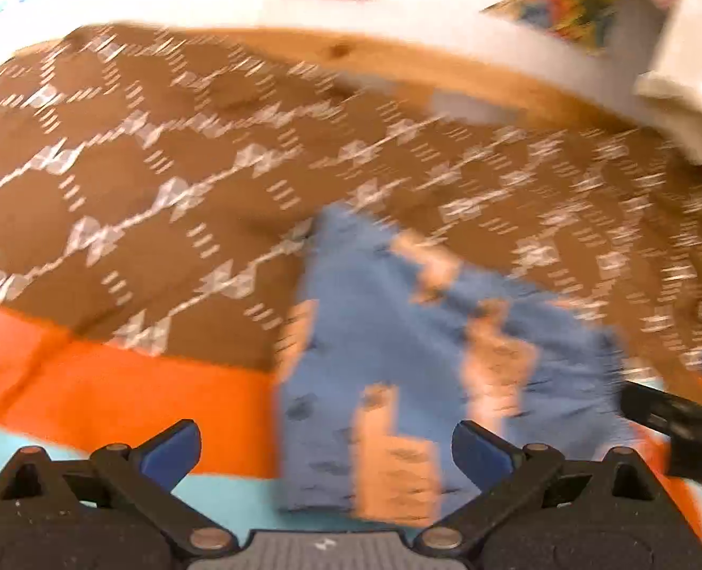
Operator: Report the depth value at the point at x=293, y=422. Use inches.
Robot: 7 inches
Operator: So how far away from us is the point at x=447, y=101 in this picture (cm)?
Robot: 48 centimetres
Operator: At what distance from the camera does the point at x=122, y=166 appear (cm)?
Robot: 23 centimetres
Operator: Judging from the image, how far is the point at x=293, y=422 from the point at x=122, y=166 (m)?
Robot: 0.20 metres
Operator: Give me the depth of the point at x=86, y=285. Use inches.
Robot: 8 inches
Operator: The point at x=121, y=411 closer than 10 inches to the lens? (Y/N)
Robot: Y
